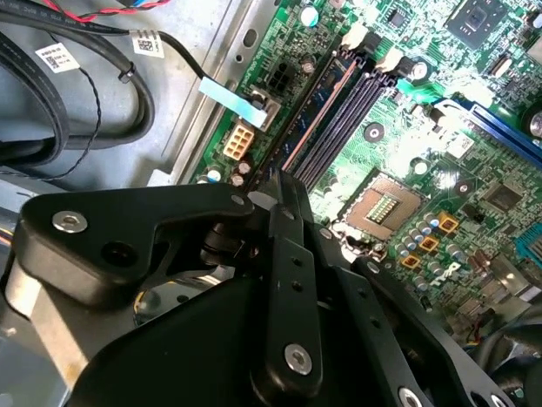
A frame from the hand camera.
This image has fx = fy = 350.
Is the point at (372, 182) nearer the camera than the point at (339, 278) is?
A) No B) Yes
Answer: A
depth of the point at (466, 31)
A) 84 mm B) 41 mm C) 172 mm
Answer: C
what depth is the point at (326, 214) at
A) 229 mm B) 522 mm C) 151 mm D) 345 mm
Answer: A
